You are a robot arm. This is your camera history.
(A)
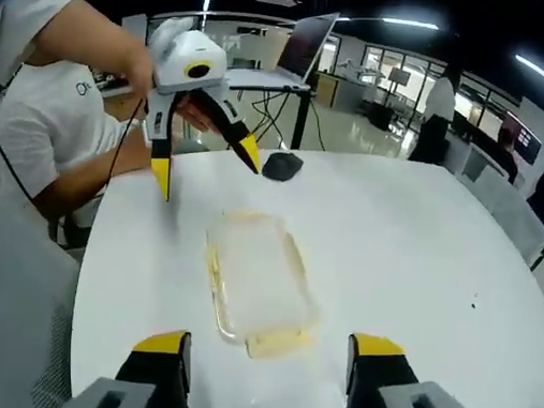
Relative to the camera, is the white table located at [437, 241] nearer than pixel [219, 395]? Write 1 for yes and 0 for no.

0

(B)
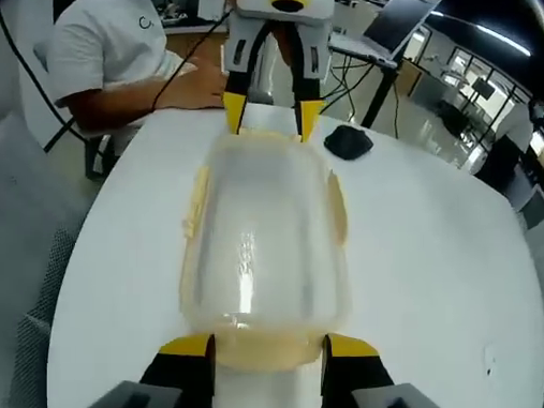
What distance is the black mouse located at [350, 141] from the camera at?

Around 0.34 m

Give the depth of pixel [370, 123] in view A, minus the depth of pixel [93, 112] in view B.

3.68 m

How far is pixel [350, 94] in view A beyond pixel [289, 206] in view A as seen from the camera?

Around 3.69 m

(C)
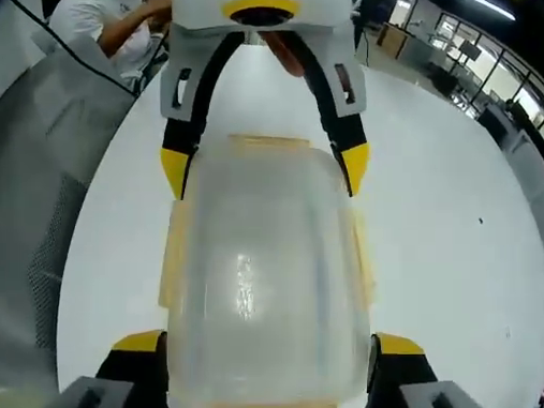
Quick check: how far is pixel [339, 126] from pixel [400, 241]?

Around 0.16 m

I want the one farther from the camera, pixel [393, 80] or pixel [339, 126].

Pixel [393, 80]

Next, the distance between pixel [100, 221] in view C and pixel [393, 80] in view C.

Around 0.71 m

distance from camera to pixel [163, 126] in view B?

Around 0.33 m

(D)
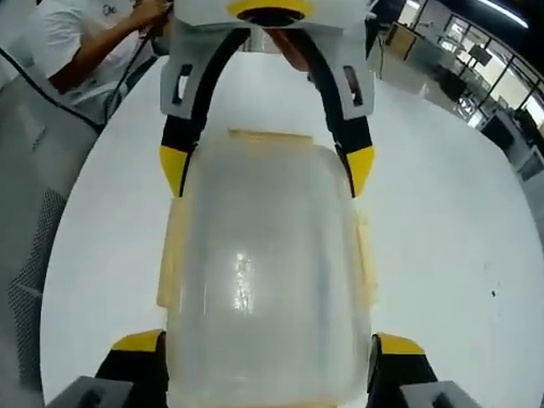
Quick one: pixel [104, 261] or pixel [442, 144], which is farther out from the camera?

Pixel [442, 144]

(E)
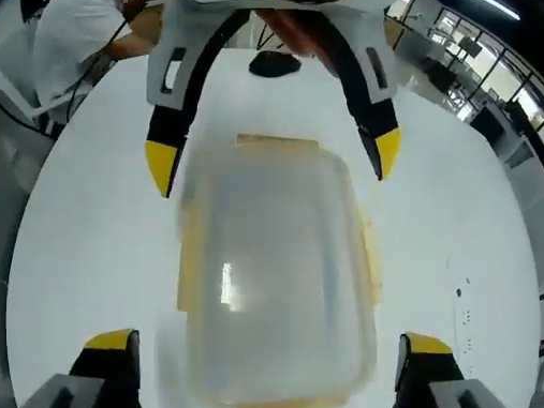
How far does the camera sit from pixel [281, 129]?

Around 0.29 m

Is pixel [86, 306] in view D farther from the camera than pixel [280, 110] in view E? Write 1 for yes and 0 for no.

0

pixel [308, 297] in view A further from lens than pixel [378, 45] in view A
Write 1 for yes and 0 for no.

0

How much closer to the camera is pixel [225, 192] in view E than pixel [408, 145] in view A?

3.28 m

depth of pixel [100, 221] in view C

Around 0.18 m

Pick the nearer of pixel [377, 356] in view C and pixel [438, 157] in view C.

Pixel [377, 356] in view C

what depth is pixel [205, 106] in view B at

Around 0.37 m

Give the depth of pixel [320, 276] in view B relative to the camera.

Around 0.21 m

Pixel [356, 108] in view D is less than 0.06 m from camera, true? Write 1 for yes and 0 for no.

0

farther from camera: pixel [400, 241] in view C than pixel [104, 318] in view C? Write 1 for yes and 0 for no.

1

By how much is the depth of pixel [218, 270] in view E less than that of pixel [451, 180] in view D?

0.12 m

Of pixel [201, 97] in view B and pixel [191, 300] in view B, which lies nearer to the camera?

Pixel [191, 300] in view B

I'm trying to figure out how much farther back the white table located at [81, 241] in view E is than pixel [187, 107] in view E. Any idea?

Around 0.06 m

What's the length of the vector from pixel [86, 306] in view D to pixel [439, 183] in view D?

Around 0.47 m

